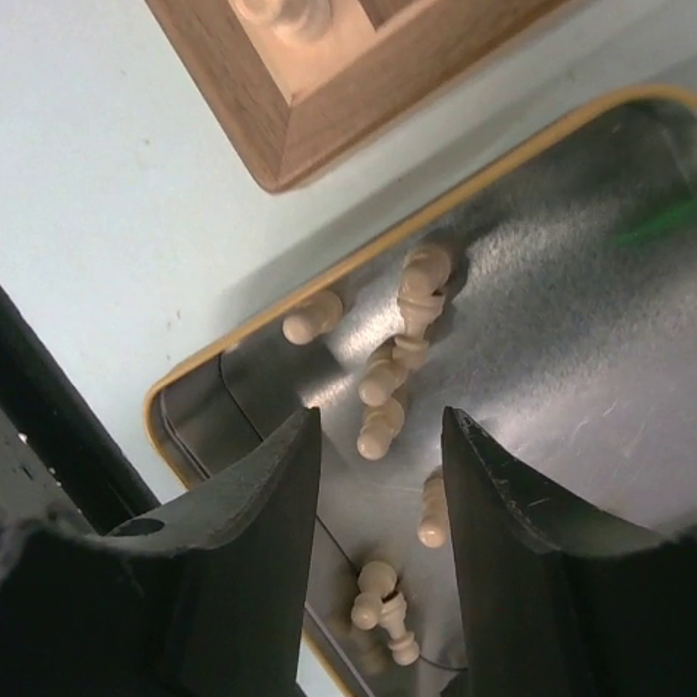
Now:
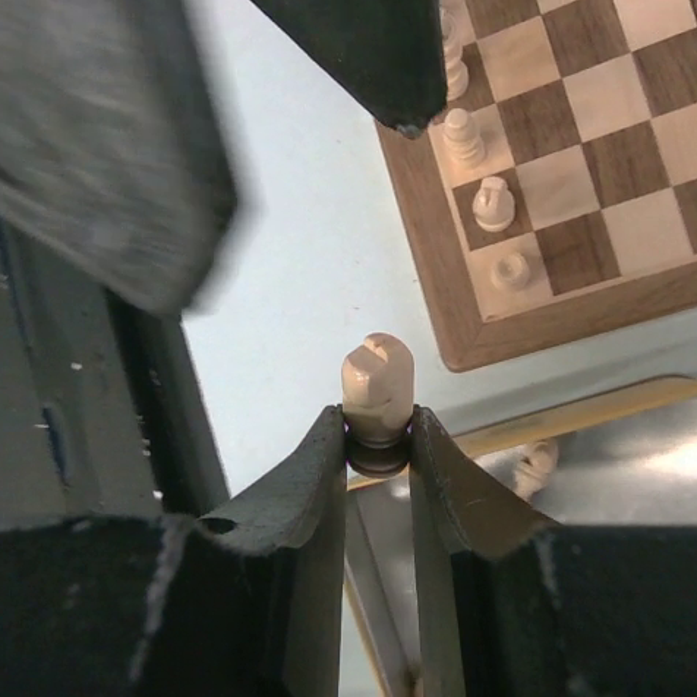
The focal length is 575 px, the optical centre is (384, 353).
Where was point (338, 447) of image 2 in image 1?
on the gripper
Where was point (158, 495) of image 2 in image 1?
[23, 438]
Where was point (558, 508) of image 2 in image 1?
[475, 337]
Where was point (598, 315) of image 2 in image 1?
[447, 41]
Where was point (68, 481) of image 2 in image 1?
out of view
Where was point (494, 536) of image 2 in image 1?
on the gripper
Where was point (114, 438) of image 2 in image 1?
out of view
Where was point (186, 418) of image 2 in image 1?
[21, 343]
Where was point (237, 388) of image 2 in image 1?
[53, 292]
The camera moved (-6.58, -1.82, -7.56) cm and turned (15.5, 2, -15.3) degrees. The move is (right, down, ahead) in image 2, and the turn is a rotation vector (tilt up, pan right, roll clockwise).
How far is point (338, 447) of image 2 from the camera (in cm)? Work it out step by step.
Same point in image 1: it moves with the camera, so can't triangulate
Depth ≈ 11.5 cm
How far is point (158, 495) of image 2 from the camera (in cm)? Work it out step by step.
Same point in image 1: (23, 438)
Lens distortion: small
Corrected for the turn = (23, 438) rotated by (-15.5, -2, 15.3) degrees = (-59, 496)
Disparity in x = -59 − 158 = -217 px
Pixels from centre = -59 − 384 = -443 px
Depth = (focal length × move right − pixels from centre × move ahead) / disparity = (575 × (-6.58) − (-443) × (-7.56)) / (-217) = (-3783.5 − 3349.08) / (-217) = -7132.58 / (-217) = 32.9 cm
